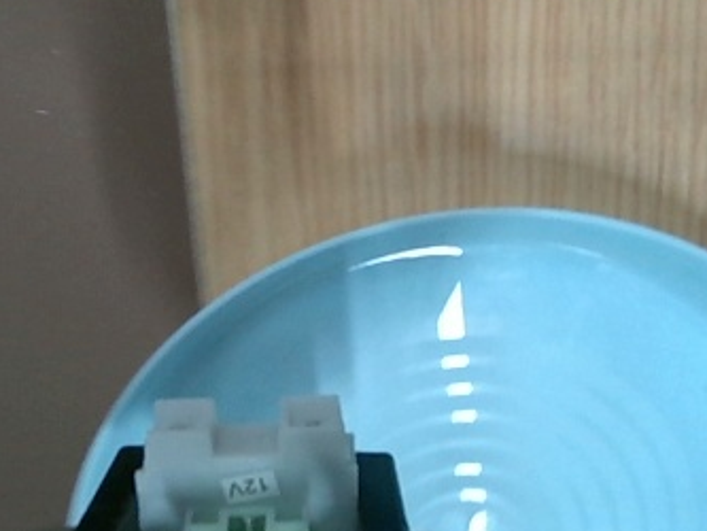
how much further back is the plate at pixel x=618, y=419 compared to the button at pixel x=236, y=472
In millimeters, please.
62

